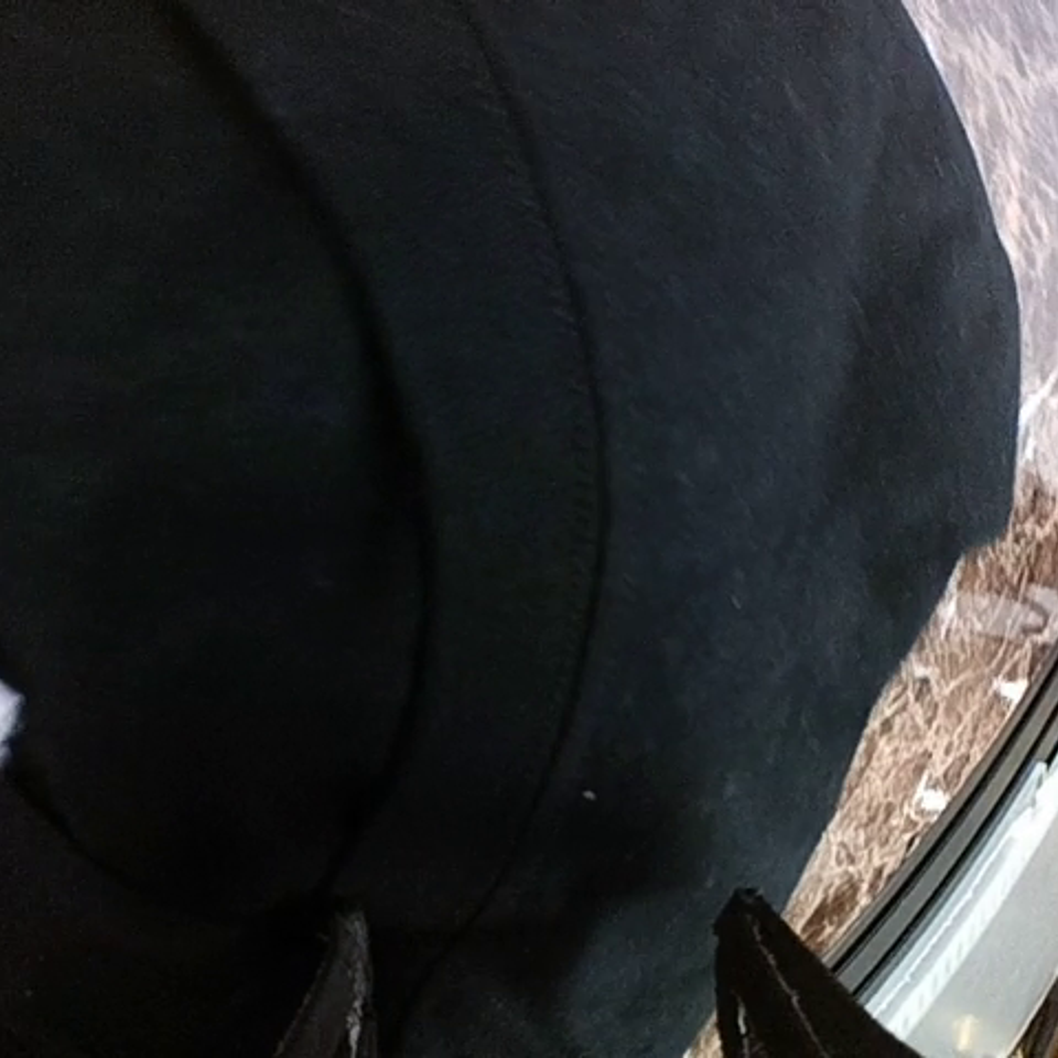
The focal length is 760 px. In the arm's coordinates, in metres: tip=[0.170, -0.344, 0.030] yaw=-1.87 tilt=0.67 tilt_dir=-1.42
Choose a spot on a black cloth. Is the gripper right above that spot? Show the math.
Black cloth: pixel (197, 265)
Going straight down, the gripper lands at: (508, 901)
Gap right in the image ~ -0.034 m
Gap up in the image ~ 0.085 m
Image right, in the arm's axes = (cos(yaw), sin(yaw)) = (cos(-1.87), sin(-1.87)) = (-0.295, -0.956)
Image up, in the arm's axes = (-sin(yaw), cos(yaw)) = (0.956, -0.295)
Move = gap right * image right + gap up * image up = -0.034 * (-0.295, -0.956) + 0.085 * (0.956, -0.295) = (0.091, 0.007) m
Target = tip + move = (0.170, -0.344) + (0.091, 0.007) = (0.261, -0.337) m
Length of the move = sqrt(0.091**2 + 0.007**2) = 0.091 m
Lined up (within 0.02 m)? 0.091 >= 0.02, so no
